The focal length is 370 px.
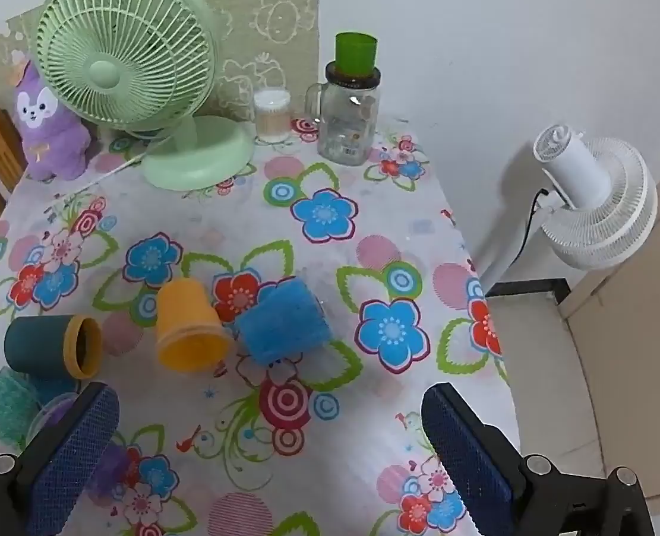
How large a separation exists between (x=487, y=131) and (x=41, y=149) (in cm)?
82.3

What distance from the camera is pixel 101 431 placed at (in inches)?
3.35

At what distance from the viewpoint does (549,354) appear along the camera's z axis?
3.932 ft

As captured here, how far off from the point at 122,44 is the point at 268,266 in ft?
0.945

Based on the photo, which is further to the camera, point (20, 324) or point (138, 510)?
point (20, 324)

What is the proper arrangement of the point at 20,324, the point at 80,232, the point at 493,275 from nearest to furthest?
the point at 20,324 → the point at 80,232 → the point at 493,275

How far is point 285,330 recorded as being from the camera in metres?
0.312

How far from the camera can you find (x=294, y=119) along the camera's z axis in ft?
1.945

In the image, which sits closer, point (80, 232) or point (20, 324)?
point (20, 324)

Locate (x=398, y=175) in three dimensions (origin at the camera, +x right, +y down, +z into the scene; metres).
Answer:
(0.105, -0.135, 0.526)

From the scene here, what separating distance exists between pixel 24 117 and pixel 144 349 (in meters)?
0.437

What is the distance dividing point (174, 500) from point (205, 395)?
0.356 ft

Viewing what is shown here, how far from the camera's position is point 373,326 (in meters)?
0.381

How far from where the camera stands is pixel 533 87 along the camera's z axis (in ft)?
1.931

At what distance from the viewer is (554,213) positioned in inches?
25.24

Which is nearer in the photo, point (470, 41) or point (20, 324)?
point (20, 324)

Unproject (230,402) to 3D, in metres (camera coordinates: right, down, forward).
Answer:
(-0.091, 0.127, 0.320)

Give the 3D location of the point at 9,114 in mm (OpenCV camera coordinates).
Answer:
(-573, -301, 434)

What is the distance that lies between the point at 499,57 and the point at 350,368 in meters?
0.593

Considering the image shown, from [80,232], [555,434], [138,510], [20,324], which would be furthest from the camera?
[555,434]

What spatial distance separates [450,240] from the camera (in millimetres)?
462

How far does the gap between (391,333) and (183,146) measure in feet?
1.266

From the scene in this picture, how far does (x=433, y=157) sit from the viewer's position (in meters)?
0.719
